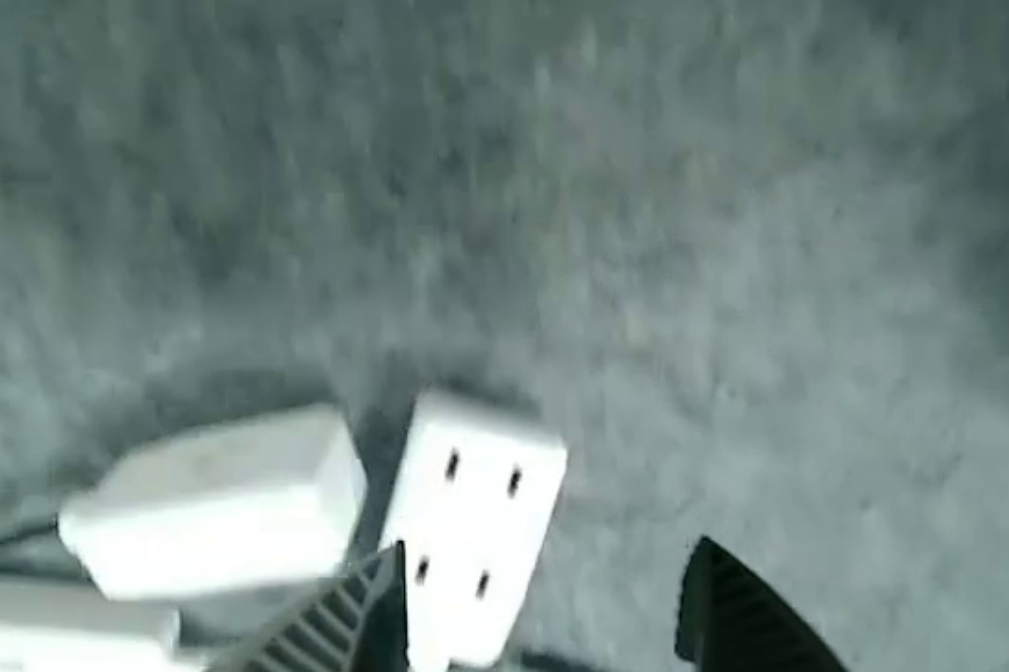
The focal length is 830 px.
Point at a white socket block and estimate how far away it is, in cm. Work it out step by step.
Location: (469, 530)
Opposite edges: (386, 523), (535, 562)
Span in the image = sqrt((535 - 386)**2 + (562 - 523)**2) = 154 px
Real span ~ 3.0 cm
Depth = focal length * real span / span in the image = 830 * 3.0 / 154 = 16.2 cm
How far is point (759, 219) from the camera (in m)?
0.161
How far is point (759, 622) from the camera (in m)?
0.106
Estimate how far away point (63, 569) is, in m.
0.186
